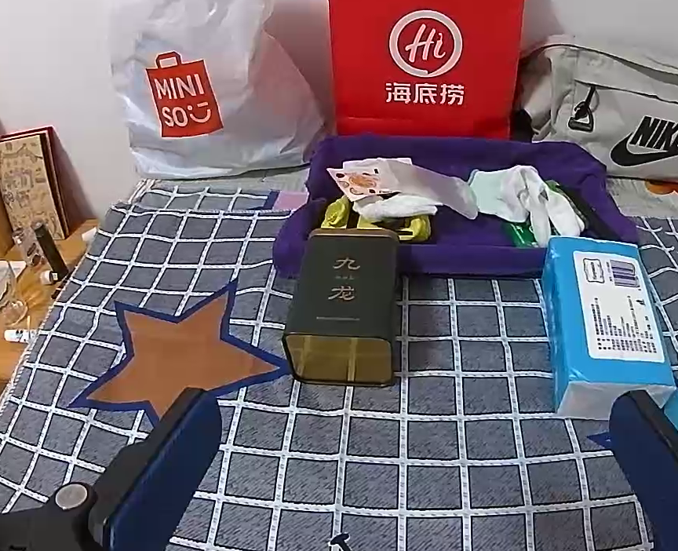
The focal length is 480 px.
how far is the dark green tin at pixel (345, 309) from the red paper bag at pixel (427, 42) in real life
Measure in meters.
0.345 m
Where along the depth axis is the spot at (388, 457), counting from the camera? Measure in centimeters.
32.5 cm
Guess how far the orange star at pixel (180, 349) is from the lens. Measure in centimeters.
40.5 cm
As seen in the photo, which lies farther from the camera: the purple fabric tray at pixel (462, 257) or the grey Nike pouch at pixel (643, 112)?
the grey Nike pouch
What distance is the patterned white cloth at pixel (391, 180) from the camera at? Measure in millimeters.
487 mm
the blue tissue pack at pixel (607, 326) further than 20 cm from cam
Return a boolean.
true
